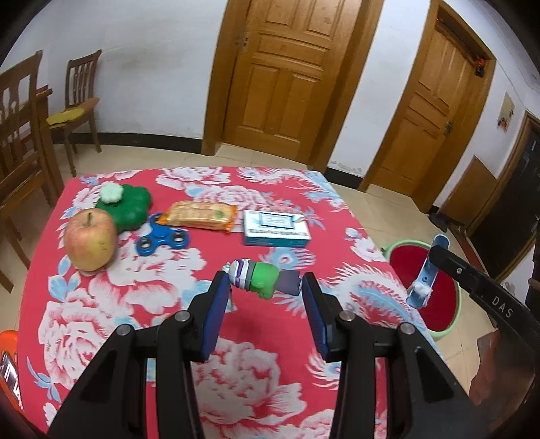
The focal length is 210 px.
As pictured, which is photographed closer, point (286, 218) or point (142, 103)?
point (286, 218)

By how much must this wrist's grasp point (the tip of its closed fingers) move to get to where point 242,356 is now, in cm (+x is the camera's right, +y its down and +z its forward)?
(-2.4, 9.2, 3.8)

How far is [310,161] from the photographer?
1.655 metres

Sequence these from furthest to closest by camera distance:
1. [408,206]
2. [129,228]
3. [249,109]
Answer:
[408,206] → [249,109] → [129,228]

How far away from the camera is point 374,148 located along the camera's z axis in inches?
55.12

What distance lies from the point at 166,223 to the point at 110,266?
0.095 m

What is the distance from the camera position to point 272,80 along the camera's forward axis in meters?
1.323

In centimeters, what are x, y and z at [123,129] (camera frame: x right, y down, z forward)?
(-122.5, -80.3, 132.4)

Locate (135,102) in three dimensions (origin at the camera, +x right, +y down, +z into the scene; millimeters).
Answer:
(-1035, -945, 1182)

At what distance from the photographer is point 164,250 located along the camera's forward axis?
235 millimetres

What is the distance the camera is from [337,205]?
15.25 inches

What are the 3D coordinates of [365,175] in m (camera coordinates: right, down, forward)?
(0.817, -0.399, 1.576)

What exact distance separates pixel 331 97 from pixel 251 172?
1367 millimetres

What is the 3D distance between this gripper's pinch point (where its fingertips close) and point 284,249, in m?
0.151

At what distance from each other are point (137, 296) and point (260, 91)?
1.652m

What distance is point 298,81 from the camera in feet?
4.276

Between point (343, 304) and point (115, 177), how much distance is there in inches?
17.05

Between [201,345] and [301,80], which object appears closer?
[201,345]

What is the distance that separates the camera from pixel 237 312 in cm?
20.2

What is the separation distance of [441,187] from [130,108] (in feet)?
9.611

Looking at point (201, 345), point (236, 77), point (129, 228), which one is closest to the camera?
point (201, 345)

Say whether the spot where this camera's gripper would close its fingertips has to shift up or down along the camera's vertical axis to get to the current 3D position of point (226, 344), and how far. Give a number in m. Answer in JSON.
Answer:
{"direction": "down", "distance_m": 0.083}

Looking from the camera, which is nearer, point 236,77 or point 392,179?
point 236,77

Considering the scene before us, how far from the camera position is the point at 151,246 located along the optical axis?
0.741 ft

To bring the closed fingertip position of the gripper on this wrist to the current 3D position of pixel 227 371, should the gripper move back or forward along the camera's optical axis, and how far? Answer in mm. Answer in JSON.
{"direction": "forward", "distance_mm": 24}

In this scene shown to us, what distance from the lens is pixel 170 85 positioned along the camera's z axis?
112.7 cm

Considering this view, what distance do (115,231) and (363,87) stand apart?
1.536 m
